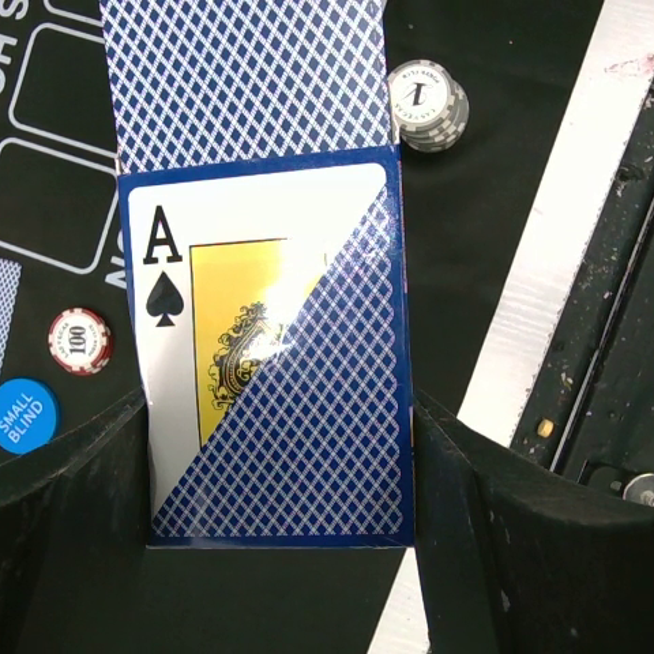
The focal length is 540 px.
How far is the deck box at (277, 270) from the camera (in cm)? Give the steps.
True span ≈ 6.3 cm
Opposite edges: (128, 285), (404, 259)
Span in the image = √((404 - 128)² + (285 - 259)²) = 277 px
Distance from the camera = focal length × true span / span in the image = 540 × 6.3 / 277 = 12.3 cm
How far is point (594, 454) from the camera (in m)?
0.309
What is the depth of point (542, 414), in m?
0.317
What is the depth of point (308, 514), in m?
0.123
